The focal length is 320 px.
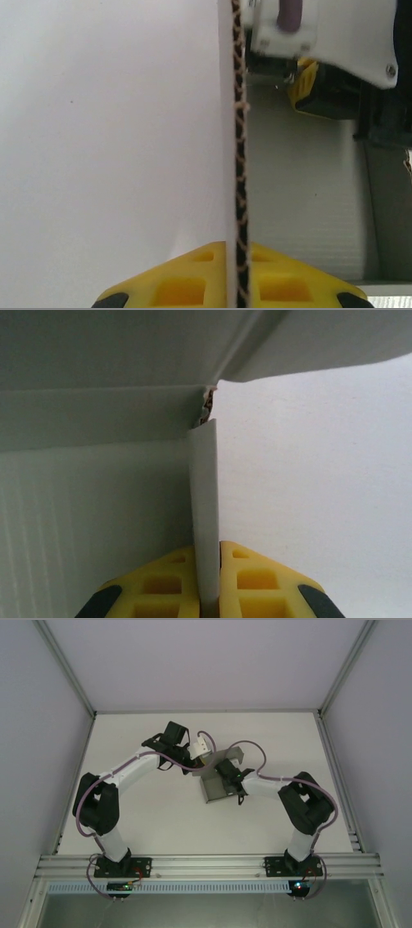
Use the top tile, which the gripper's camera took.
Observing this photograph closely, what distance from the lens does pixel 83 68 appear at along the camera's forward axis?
10.80 inches

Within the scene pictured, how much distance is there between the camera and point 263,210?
22.4 cm

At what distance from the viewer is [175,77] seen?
0.268 meters

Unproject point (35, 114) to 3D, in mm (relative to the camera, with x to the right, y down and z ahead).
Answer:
(-138, -33, 264)

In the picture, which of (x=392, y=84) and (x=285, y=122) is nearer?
(x=392, y=84)

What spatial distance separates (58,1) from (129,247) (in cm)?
23.2

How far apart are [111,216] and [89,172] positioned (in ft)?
0.127

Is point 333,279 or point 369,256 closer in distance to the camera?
point 333,279

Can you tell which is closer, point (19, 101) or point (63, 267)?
point (63, 267)

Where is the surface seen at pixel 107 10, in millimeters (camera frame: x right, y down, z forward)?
(-89, -131, 290)

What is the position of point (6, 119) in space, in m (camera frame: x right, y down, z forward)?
(-0.161, -0.028, 0.264)

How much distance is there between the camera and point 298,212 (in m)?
0.223

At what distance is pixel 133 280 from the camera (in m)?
0.072

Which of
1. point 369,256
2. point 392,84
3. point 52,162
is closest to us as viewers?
point 392,84

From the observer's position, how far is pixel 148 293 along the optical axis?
0.218 ft

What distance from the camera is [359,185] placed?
0.753 ft

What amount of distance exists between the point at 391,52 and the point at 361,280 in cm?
15.4

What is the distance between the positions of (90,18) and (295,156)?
8.56 inches

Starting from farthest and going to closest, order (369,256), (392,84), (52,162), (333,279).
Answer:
1. (52,162)
2. (369,256)
3. (392,84)
4. (333,279)

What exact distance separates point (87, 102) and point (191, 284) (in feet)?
0.741

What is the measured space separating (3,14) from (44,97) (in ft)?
0.323

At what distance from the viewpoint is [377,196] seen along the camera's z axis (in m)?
0.222

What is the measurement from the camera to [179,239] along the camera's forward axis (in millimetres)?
232
